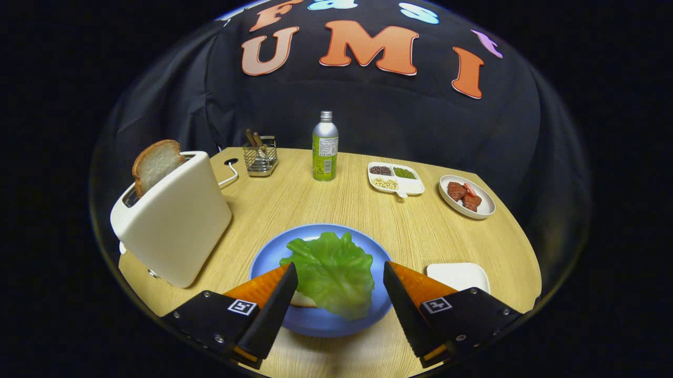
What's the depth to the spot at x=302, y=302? 178 mm
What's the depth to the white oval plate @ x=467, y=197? 408 mm
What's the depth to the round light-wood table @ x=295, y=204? 373 mm
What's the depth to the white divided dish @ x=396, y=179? 469 mm
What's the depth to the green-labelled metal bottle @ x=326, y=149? 396 mm
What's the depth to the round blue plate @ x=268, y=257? 224 mm
